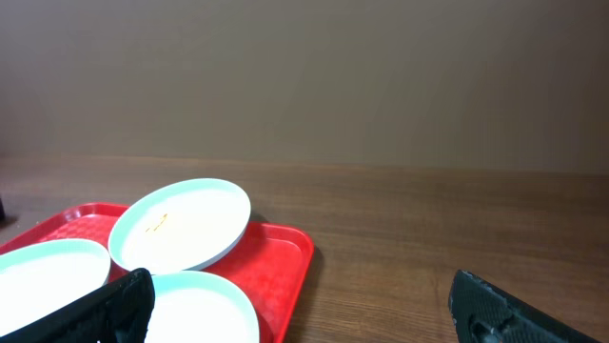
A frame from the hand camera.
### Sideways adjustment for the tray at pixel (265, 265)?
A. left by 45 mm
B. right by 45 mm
A

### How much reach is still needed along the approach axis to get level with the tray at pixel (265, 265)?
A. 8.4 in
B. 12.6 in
A

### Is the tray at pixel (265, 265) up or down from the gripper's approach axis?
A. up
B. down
B

